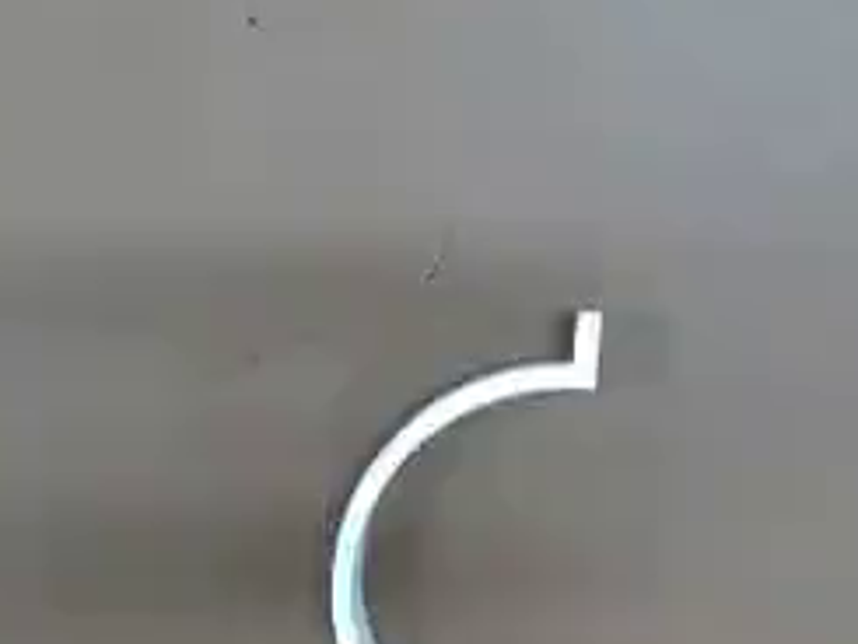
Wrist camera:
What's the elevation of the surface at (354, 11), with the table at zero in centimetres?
roughly 0.0 cm
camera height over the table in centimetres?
roughly 45.6 cm
